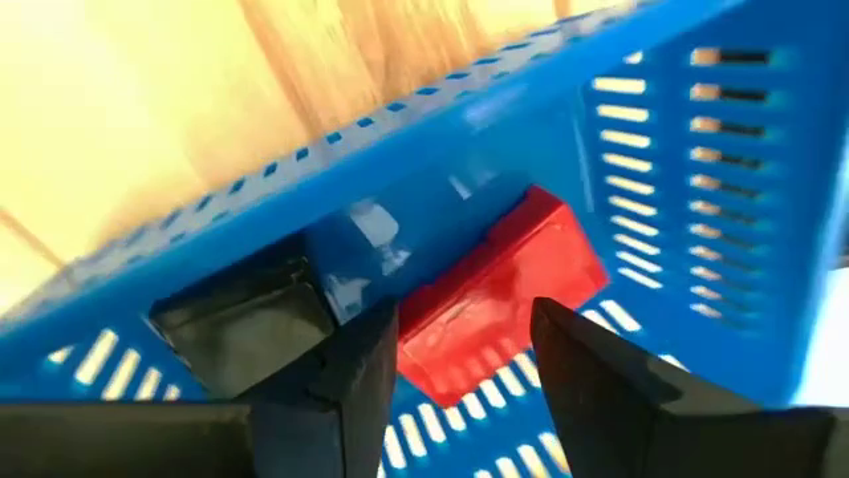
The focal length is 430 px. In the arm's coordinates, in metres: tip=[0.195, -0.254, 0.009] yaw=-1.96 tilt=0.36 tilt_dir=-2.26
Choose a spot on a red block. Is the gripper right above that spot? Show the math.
Red block: pixel (498, 308)
Where the gripper would land: (458, 302)
Offset right in the picture ≈ 0.013 m
Offset up in the picture ≈ -0.005 m
Picture right, in the arm's axes = (cos(yaw), sin(yaw)) = (cos(-1.96), sin(-1.96)) = (-0.379, -0.925)
Picture up, in the arm's axes = (-sin(yaw), cos(yaw)) = (0.925, -0.379)
Move = offset right · picture right + offset up · picture up = 0.013 · (-0.379, -0.925) + (-0.005) · (0.925, -0.379) = (-0.010, -0.010) m
New position = tip + move = (0.195, -0.254) + (-0.010, -0.010) = (0.185, -0.264) m
Length of the move = √((-0.010)² + (-0.010)²) = 0.014 m
Lined up (within 0.02 m)? 0.014 < 0.02, so yes
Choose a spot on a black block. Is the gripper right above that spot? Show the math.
Black block: pixel (246, 319)
Where the gripper would land: (458, 302)
Offset right in the picture ≈ -0.051 m
Offset up in the picture ≈ 0.011 m (measured parallel to the ground, though from here the point appears below the landing spot)
Picture right, in the arm's axes = (cos(yaw), sin(yaw)) = (cos(-1.96), sin(-1.96)) = (-0.379, -0.925)
Picture up, in the arm's axes = (-sin(yaw), cos(yaw)) = (0.925, -0.379)
Move = offset right · picture right + offset up · picture up = -0.051 · (-0.379, -0.925) + 0.011 · (0.925, -0.379) = (0.030, 0.043) m
New position = tip + move = (0.195, -0.254) + (0.030, 0.043) = (0.225, -0.211) m
Length of the move = √(0.030² + 0.043²) = 0.052 m
Lined up (within 0.02 m)? 0.052 ≥ 0.02, so no
